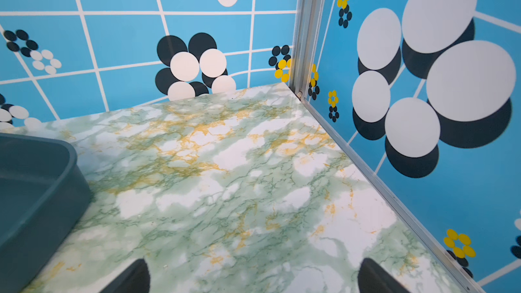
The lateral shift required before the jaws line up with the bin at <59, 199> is 19.3 cm to the left.
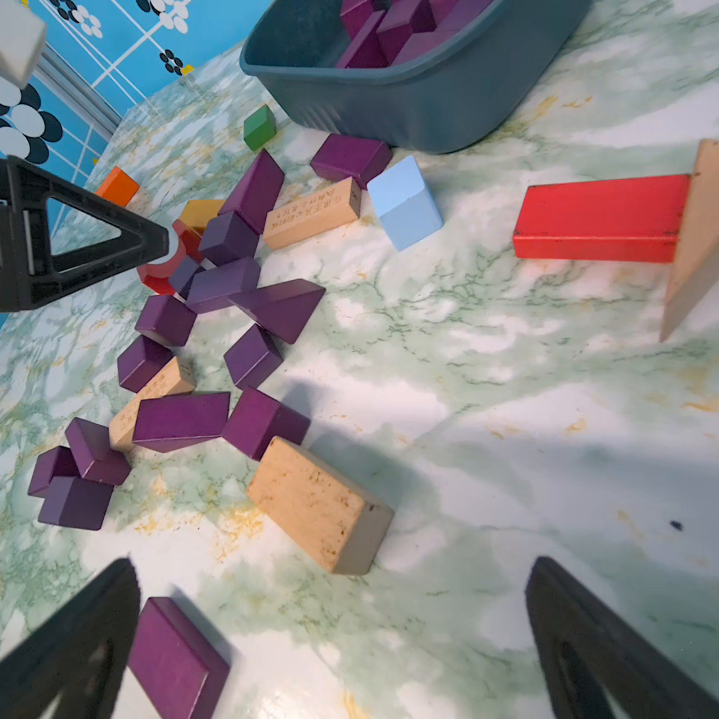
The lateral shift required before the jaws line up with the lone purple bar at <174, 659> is 7.0 cm to the left.
